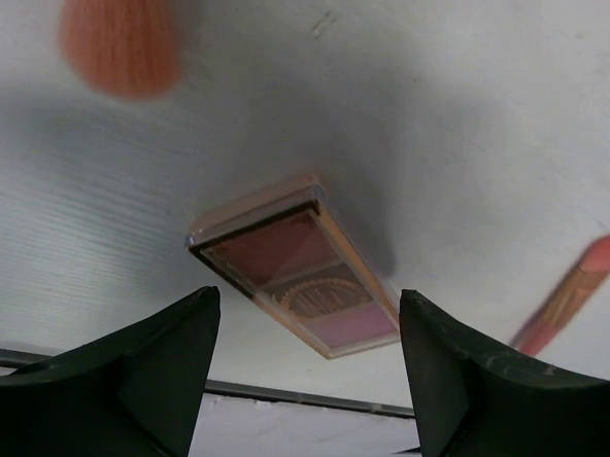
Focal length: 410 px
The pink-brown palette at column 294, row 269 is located 1.3 centimetres from the end effector's fingertips.
